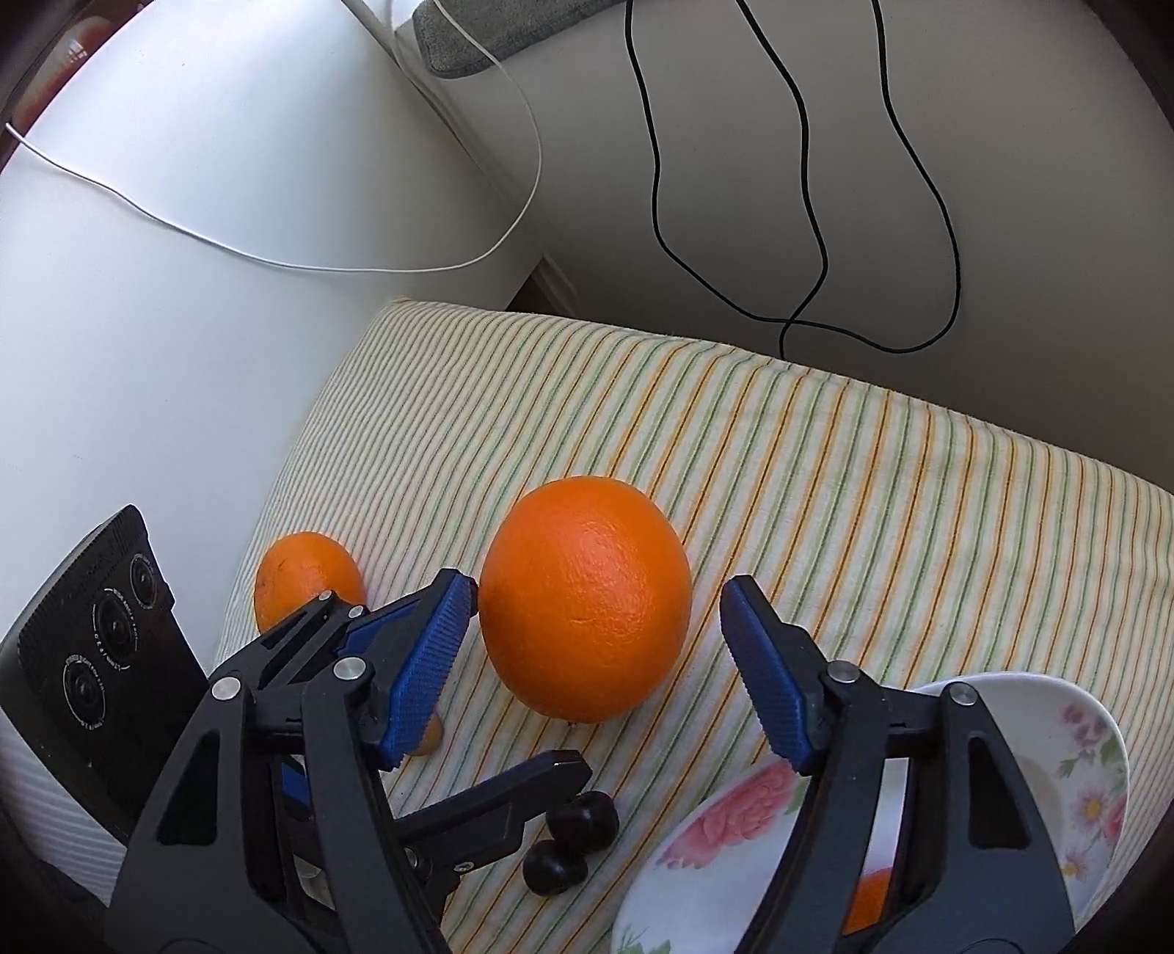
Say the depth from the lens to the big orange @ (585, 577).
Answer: 11 centimetres.
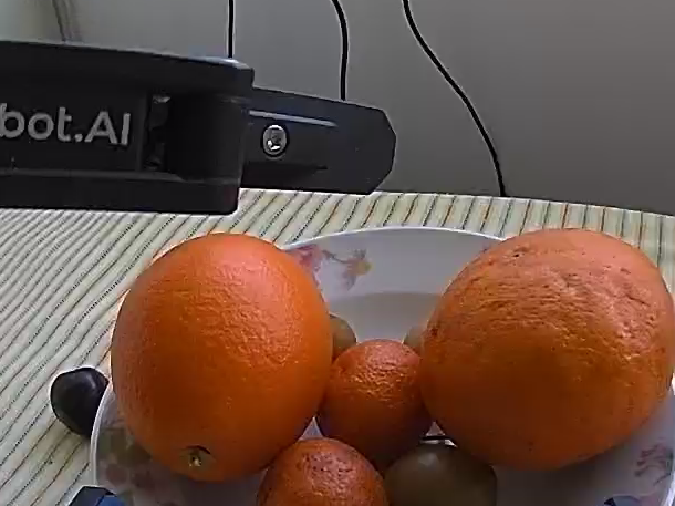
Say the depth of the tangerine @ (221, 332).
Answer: 17 centimetres.
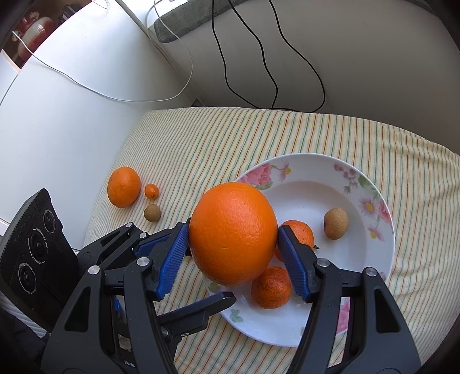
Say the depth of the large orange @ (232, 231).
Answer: 10 centimetres.
